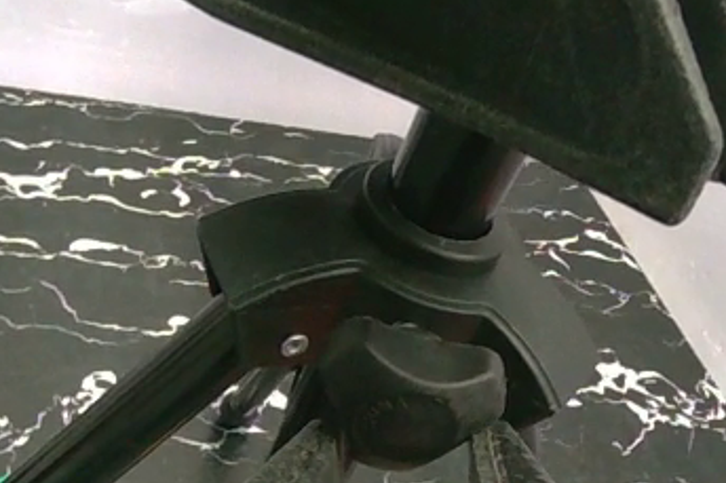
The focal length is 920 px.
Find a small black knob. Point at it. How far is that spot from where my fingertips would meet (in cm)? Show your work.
Where the fingertips would meet: pixel (400, 438), depth ≈ 14.9 cm
Small black knob: pixel (412, 384), depth ≈ 12.5 cm
Ahead = object depth − fingertip depth = 12.5 − 14.9 = -2.4 cm
Right of the fingertips ≈ 0.3 cm
Down from the fingertips ≈ -1.0 cm
Straight-line distance = √(ahead² + right² + down²) = √((-2.4)² + 0.3² + (-1.0)²) = 2.6 cm
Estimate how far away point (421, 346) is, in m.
0.131
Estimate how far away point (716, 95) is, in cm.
13.0
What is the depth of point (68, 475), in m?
0.157
